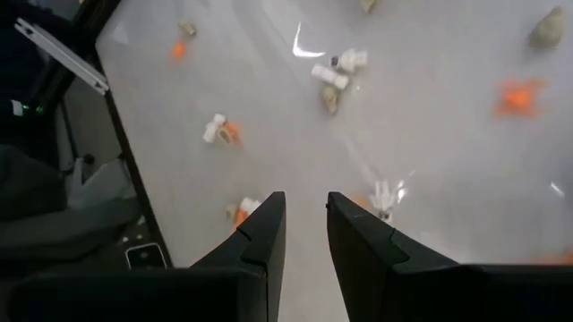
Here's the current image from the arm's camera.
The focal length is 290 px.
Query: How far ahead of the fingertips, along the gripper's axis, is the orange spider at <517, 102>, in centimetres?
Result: 10.4
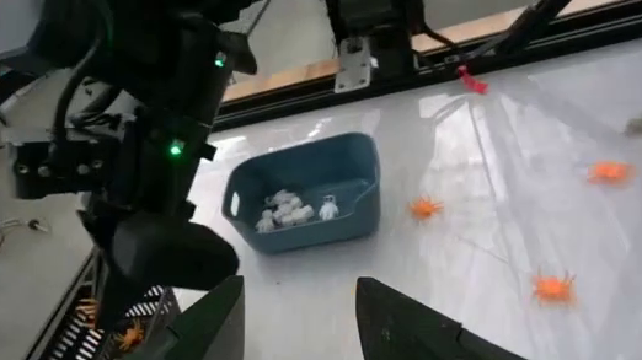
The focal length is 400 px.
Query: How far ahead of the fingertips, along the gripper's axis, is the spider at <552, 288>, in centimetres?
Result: 15.6
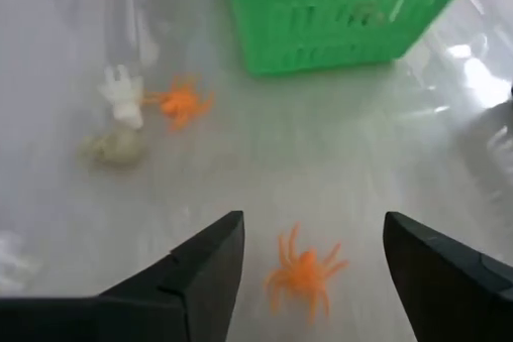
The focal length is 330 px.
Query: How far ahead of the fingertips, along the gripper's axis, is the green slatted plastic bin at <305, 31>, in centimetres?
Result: 6.3
